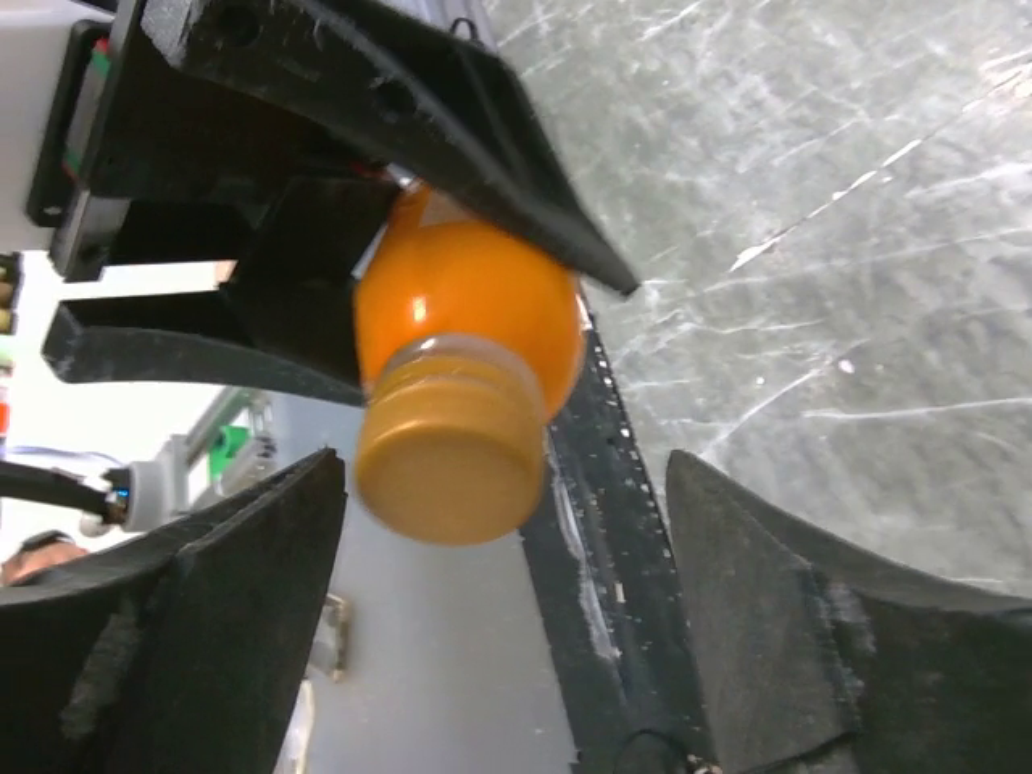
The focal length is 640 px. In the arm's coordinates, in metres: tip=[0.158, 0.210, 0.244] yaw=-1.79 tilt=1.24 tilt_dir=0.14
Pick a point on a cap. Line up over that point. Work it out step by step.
Cap: pixel (449, 458)
Where the gripper would land: (505, 462)
Error right in the picture ≈ 0.012 m, after correcting for the viewing angle (in raw pixels, the point is left of the landing spot)
Error up in the picture ≈ -0.002 m
Picture right, in the arm's axes = (cos(yaw), sin(yaw)) = (cos(-1.79), sin(-1.79)) = (-0.217, -0.976)
Picture up, in the arm's axes = (-sin(yaw), cos(yaw)) = (0.976, -0.217)
Move = error right * picture right + error up * picture up = 0.012 * (-0.217, -0.976) + (-0.002) * (0.976, -0.217) = (-0.005, -0.011) m
New position = tip + move = (0.158, 0.210) + (-0.005, -0.011) = (0.153, 0.199) m
Length of the move = sqrt((-0.005)^2 + (-0.011)^2) = 0.012 m
Lined up already (within 0.02 m)? 0.012 < 0.02, so yes
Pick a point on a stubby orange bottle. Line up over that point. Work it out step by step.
Stubby orange bottle: pixel (468, 315)
Where the gripper would land: (505, 462)
Error right in the picture ≈ 0.004 m
Error up in the picture ≈ 0.032 m
Picture right, in the arm's axes = (cos(yaw), sin(yaw)) = (cos(-1.79), sin(-1.79)) = (-0.217, -0.976)
Picture up, in the arm's axes = (-sin(yaw), cos(yaw)) = (0.976, -0.217)
Move = error right * picture right + error up * picture up = 0.004 * (-0.217, -0.976) + 0.032 * (0.976, -0.217) = (0.030, -0.011) m
New position = tip + move = (0.158, 0.210) + (0.030, -0.011) = (0.188, 0.199) m
Length of the move = sqrt(0.030^2 + (-0.011)^2) = 0.032 m
Lined up already (within 0.02 m)? 0.032 >= 0.02, so no
